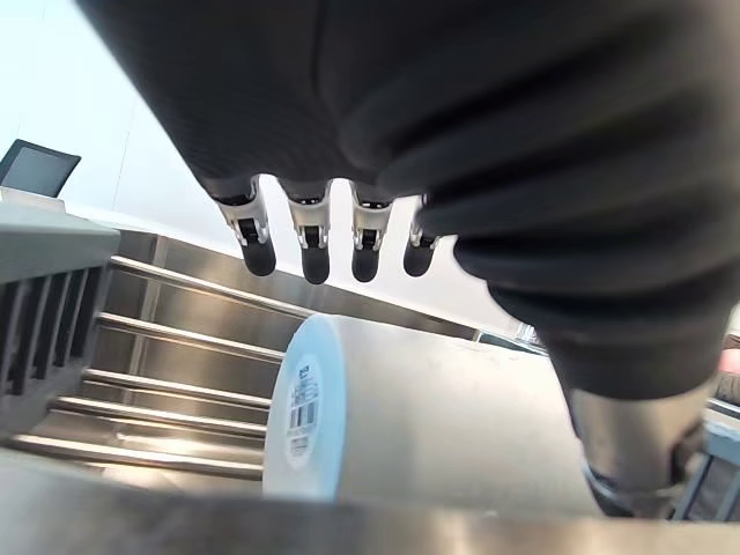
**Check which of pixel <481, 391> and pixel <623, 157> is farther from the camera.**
pixel <481, 391>

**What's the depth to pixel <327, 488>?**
9.1 cm

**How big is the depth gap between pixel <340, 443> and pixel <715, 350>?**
3.2 cm

